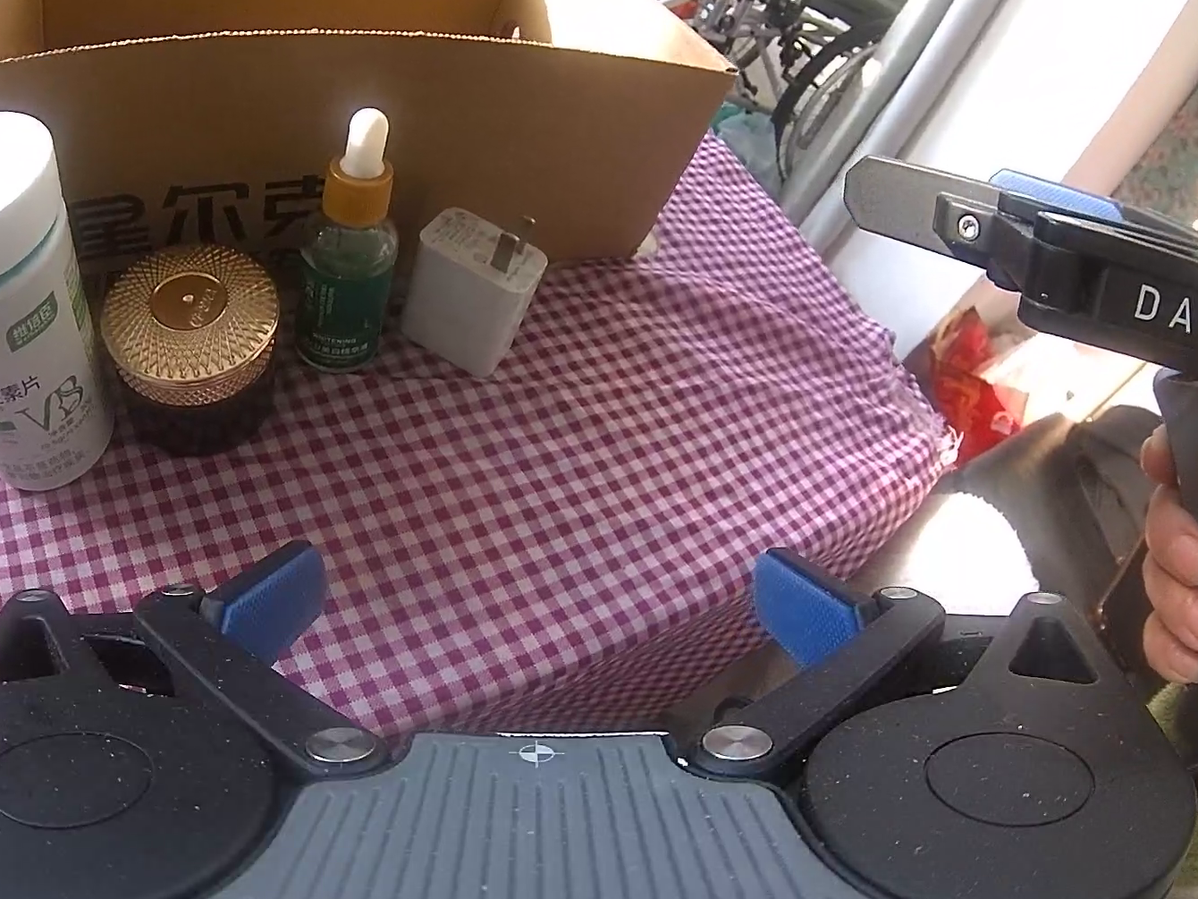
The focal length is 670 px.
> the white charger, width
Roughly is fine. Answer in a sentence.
I'd say 0.04 meters.
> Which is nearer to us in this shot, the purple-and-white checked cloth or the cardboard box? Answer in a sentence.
The cardboard box is nearer the lens.
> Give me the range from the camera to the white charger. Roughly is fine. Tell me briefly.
About 0.21 meters.
